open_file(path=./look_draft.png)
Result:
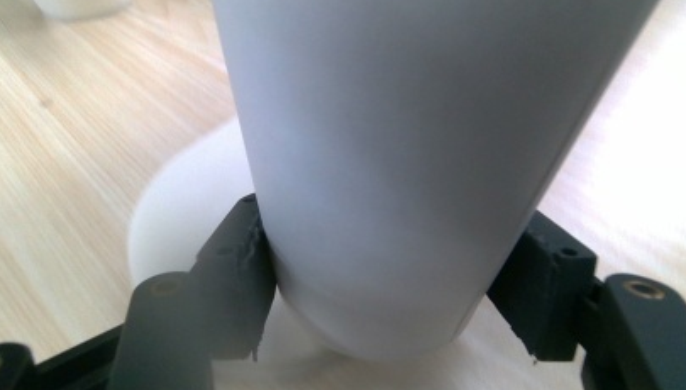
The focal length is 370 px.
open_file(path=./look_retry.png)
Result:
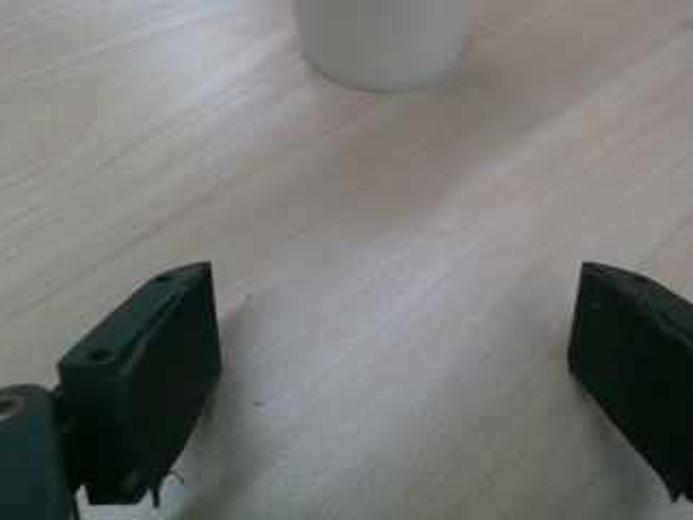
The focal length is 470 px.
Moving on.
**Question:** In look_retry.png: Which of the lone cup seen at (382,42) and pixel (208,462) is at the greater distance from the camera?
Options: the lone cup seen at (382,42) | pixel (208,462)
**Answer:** the lone cup seen at (382,42)

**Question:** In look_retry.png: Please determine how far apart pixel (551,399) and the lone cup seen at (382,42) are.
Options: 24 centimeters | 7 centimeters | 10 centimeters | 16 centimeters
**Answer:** 10 centimeters

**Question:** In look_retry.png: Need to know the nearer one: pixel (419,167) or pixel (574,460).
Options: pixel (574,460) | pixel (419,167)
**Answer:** pixel (574,460)

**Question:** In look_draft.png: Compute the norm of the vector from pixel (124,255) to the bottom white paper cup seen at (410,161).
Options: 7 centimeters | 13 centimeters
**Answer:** 13 centimeters

